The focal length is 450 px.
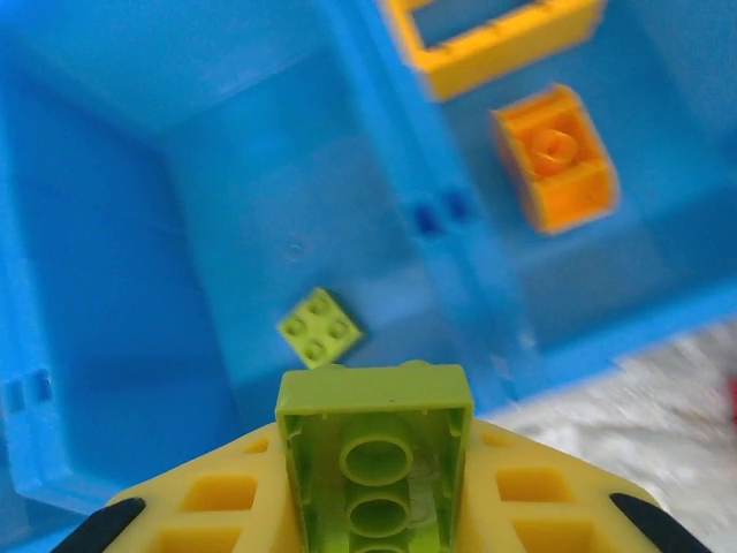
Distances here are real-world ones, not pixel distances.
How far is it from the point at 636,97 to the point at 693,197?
59mm

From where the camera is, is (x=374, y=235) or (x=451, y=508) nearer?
(x=451, y=508)

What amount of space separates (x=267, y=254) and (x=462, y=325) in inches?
6.27

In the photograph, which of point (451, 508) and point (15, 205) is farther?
point (15, 205)

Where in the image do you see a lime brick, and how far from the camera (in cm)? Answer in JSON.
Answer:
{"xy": [374, 406], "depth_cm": 6.4}

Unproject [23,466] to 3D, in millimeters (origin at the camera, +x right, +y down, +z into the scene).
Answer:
(-115, 63, 148)

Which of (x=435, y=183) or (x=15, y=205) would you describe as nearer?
(x=435, y=183)

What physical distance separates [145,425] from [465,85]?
0.226m

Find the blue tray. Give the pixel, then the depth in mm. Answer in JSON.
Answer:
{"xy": [438, 219], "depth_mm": 130}

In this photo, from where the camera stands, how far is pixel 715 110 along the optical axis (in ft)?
0.672

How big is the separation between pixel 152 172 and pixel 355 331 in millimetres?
156

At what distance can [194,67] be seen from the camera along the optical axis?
0.804 ft

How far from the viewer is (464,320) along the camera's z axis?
0.126m

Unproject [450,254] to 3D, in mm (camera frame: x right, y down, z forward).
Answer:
(23, -7, 128)

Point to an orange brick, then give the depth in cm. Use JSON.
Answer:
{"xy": [555, 158], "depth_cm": 19.4}

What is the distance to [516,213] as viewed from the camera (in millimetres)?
233

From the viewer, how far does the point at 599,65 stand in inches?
9.22

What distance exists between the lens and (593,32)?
23.7cm

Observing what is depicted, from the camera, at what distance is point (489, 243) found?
0.126m

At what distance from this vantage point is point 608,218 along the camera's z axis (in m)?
0.223
